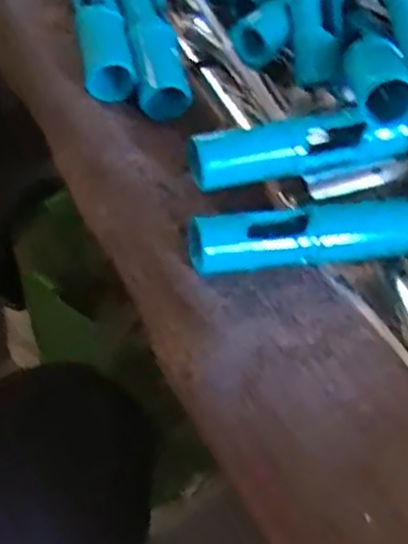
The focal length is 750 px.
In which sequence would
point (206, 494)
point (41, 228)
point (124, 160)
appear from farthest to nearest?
point (206, 494)
point (41, 228)
point (124, 160)

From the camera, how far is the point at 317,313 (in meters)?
0.39

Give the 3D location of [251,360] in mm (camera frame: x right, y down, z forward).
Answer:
(23, 44, 384)

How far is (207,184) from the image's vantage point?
1.319 ft

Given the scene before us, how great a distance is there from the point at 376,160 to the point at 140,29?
168 millimetres

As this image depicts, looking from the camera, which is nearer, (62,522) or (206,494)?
(62,522)

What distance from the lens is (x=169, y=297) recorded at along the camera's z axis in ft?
1.33

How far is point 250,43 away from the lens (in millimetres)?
454

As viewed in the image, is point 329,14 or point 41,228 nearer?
point 329,14

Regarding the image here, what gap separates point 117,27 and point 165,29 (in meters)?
0.03

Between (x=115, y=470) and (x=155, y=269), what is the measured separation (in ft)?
0.80

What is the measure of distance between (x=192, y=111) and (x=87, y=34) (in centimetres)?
8.7

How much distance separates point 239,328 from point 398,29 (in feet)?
0.65

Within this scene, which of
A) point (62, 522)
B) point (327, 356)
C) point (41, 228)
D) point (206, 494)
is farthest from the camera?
point (206, 494)

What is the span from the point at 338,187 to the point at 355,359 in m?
0.10

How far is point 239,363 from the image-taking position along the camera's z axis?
384 millimetres

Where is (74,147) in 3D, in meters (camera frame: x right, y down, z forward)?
(-0.079, -0.076, 0.455)

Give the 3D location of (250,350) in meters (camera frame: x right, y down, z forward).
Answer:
(0.023, 0.039, 0.384)

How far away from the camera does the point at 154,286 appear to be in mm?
412

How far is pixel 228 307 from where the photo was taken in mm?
388

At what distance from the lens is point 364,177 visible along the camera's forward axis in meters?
0.43

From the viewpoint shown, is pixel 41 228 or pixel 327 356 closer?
pixel 327 356

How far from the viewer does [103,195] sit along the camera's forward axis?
44.1 cm
